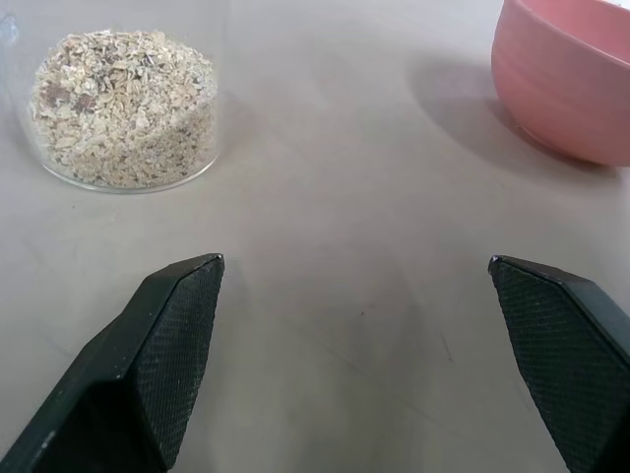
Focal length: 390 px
Query: How far off is the spot at x=606, y=134 from whoever took this picture?
Result: approximately 6.8 in
Query: What's the depth to the spot at x=239, y=190?
Result: approximately 5.4 in
Query: Could you estimate how far the spot at x=171, y=138 is from the camera?
Result: approximately 5.0 in
Query: Which is nearer to us in this shot, the spot at x=80, y=194 or the spot at x=541, y=326?
Result: the spot at x=541, y=326
Query: How far would I have to move to get from the spot at x=80, y=194 to the spot at x=149, y=441 in a straight line?
Result: approximately 3.6 in
Query: Is the spot at x=341, y=449 more in the foreground than the spot at x=149, y=441? Answer yes or no.
Result: no
